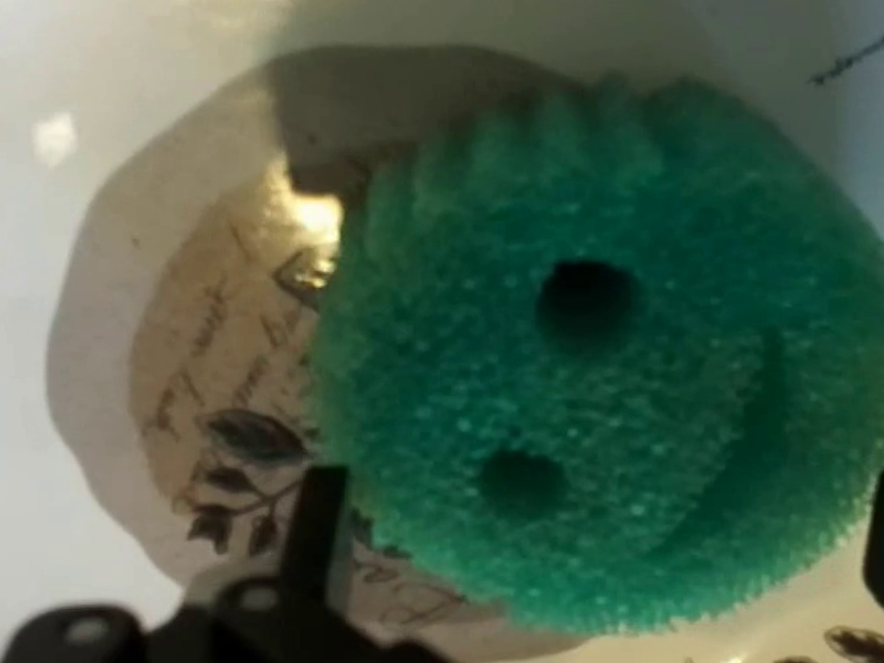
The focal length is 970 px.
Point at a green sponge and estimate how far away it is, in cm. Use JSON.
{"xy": [620, 387], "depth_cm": 14.9}
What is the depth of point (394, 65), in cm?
16.5
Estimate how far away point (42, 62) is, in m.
0.165
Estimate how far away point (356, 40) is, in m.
0.163
